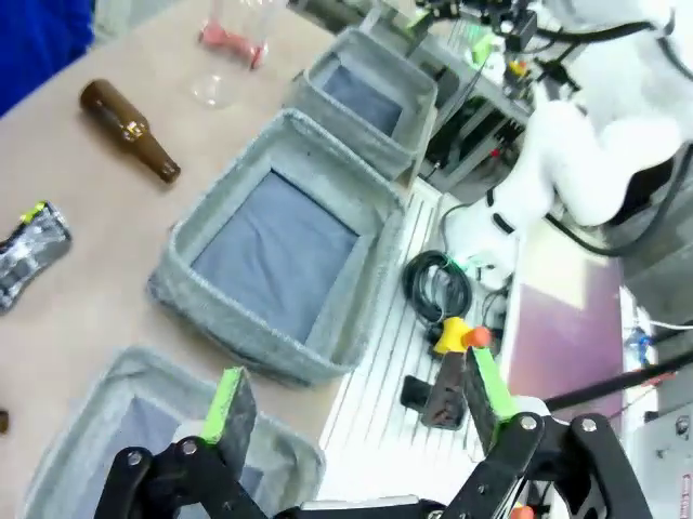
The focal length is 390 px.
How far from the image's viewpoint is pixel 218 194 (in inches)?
15.58

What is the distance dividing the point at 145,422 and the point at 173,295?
13.2cm

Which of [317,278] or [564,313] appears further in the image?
[564,313]

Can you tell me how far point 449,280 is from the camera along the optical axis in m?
0.819

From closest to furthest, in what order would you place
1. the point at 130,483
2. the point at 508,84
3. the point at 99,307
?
1. the point at 130,483
2. the point at 99,307
3. the point at 508,84

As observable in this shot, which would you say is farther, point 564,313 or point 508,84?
point 508,84

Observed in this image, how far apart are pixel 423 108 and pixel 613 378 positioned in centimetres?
59.1

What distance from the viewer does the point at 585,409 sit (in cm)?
70.9

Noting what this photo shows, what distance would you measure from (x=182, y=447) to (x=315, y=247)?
430mm

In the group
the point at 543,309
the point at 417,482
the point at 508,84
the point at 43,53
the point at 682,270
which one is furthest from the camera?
the point at 682,270

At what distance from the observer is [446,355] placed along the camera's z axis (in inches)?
26.21

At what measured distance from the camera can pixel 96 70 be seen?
47.0cm

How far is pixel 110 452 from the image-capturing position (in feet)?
0.988

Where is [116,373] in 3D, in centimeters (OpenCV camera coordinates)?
(-21.8, 10.3, 31.9)

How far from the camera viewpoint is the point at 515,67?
1.684 meters

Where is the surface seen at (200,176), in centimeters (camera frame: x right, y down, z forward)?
(-19.3, -11.8, 48.9)

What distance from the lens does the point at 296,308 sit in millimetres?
468

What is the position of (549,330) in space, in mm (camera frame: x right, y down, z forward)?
(466, 150, 813)

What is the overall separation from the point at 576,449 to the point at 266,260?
42.7cm

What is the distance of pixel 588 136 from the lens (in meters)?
0.576

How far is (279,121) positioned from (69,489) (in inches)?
18.78

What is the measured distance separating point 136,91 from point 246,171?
24.1 cm

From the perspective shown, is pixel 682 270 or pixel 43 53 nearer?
pixel 43 53
